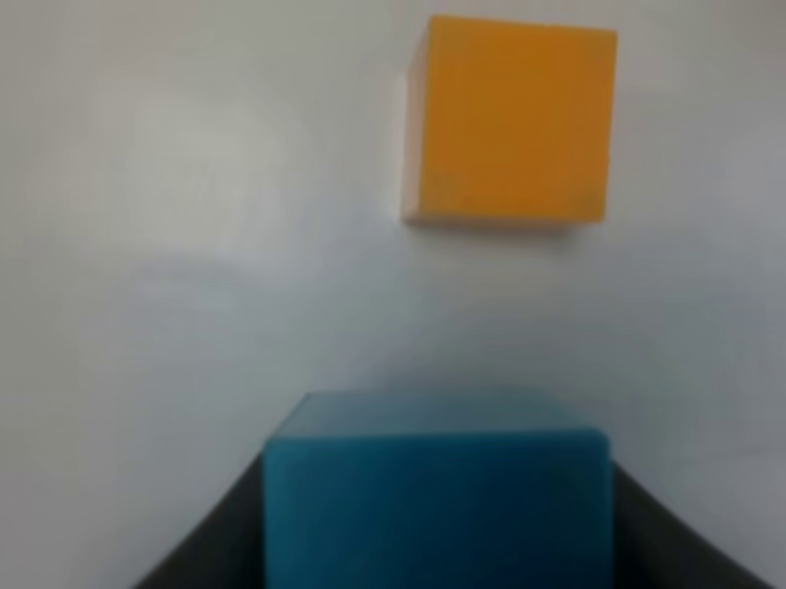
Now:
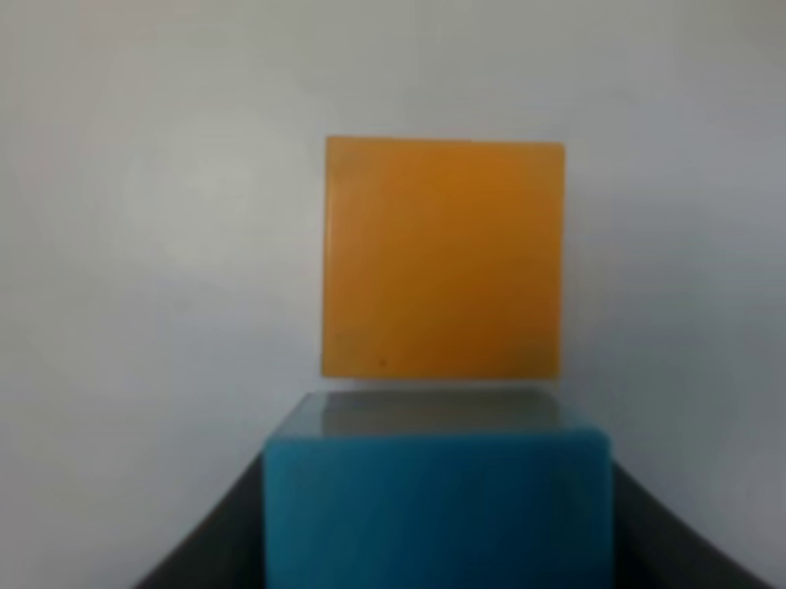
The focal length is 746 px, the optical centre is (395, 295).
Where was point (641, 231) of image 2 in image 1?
[654, 140]
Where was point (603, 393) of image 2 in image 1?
[617, 275]
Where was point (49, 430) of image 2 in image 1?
[155, 284]
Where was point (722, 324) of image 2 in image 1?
[718, 223]
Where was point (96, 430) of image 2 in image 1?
[194, 286]
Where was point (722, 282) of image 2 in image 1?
[720, 187]
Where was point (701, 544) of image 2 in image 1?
on the gripper
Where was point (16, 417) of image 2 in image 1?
[127, 272]
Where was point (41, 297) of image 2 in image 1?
[151, 171]
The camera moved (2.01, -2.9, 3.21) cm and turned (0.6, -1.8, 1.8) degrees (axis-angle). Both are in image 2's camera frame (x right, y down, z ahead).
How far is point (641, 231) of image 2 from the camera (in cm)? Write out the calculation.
Match in image 1: (654, 140)
Lens distortion: small
With the camera's turn undone = (654, 140) rotated by (-0.6, 1.8, -1.8) degrees = (675, 138)
Parallax in y = 138 − 231 = -93 px
Pixels from centre = 138 − 295 = -157 px
Depth = (focal length × move down − pixels from centre × move ahead) / parallax = (746 × (-2.9) − (-157) × 3.21) / (-93) = (-2163.4 − (-503.97)) / (-93) = -1659.43 / (-93) = 17.8 cm
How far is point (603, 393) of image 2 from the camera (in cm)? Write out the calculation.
Match in image 1: (617, 275)
Lens distortion: small
With the camera's turn undone = (617, 275) rotated by (-0.6, 1.8, -1.8) degrees = (642, 275)
Parallax in y = 275 − 393 = -118 px
Pixels from centre = 275 − 295 = -20 px
Depth = (focal length × move down − pixels from centre × move ahead) / parallax = (746 × (-2.9) − (-20) × 3.21) / (-118) = (-2163.4 − (-64.2)) / (-118) = -2099.2 / (-118) = 17.8 cm
